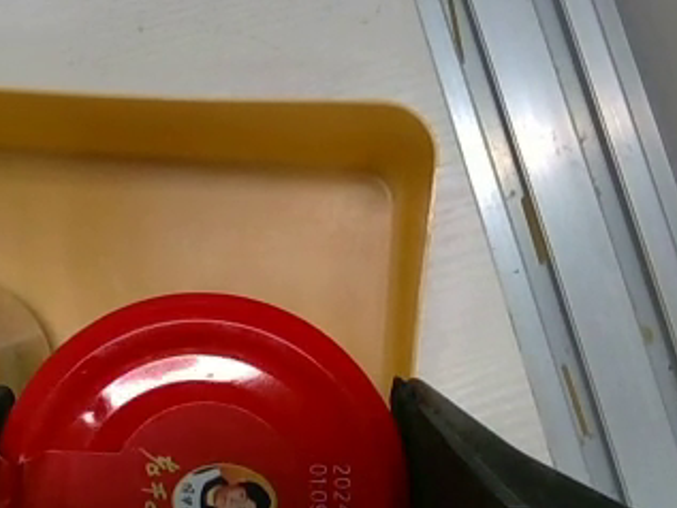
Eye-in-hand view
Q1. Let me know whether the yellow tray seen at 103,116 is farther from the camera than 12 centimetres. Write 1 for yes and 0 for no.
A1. 1

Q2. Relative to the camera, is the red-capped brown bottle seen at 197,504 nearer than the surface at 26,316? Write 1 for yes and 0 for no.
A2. 1

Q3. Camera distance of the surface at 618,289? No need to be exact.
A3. 29 centimetres

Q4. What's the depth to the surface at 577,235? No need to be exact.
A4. 29 centimetres

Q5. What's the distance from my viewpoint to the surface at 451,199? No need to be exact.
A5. 28 centimetres

